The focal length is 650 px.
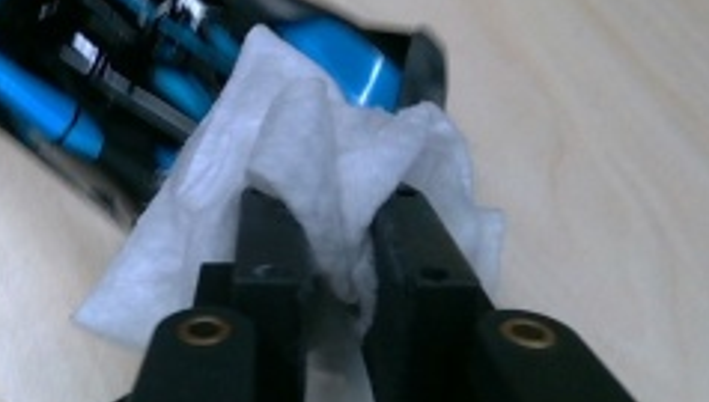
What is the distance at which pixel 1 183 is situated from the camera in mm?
143

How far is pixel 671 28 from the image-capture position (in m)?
0.195

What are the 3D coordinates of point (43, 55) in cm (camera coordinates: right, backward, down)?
(-6.8, -13.2, -3.2)

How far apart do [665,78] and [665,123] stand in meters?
0.014

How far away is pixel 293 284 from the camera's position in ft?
0.224

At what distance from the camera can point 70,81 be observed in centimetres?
13.1

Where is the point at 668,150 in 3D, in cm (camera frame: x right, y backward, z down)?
(8.0, -17.9, -1.3)

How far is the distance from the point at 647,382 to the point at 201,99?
0.117m

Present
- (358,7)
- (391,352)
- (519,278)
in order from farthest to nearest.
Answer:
1. (358,7)
2. (519,278)
3. (391,352)

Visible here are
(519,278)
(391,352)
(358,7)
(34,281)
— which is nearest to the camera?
(391,352)

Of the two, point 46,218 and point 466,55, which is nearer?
point 46,218

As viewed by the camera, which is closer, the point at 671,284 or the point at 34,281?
the point at 34,281

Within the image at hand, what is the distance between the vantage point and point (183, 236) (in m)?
0.090

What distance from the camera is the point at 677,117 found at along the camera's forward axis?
184 millimetres

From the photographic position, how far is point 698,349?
16.1cm

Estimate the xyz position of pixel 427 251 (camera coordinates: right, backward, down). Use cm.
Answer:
(0.8, -7.5, 0.6)

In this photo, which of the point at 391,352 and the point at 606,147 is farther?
the point at 606,147

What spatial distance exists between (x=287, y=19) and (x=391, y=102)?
3.1 cm

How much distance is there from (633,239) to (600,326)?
24 mm

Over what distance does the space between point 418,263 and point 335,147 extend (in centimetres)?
2.3

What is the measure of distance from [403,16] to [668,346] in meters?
0.104

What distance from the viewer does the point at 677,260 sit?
16.8cm

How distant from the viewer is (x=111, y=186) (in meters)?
0.131
